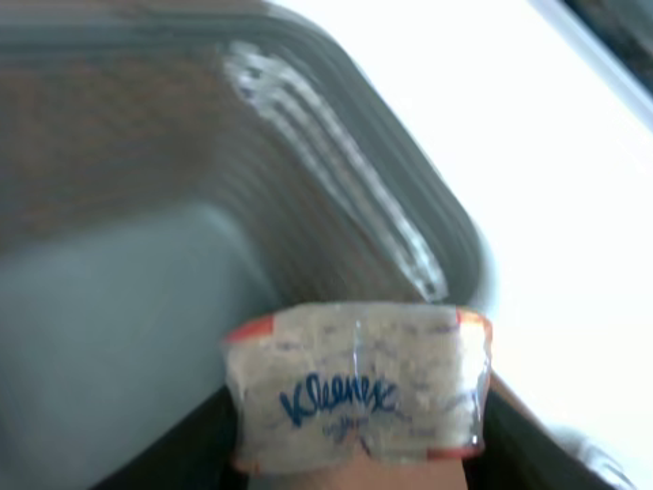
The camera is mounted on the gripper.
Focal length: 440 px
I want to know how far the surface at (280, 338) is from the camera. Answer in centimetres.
Looks like 8.7 cm.

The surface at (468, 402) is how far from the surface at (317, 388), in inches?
roughly 1.1 in

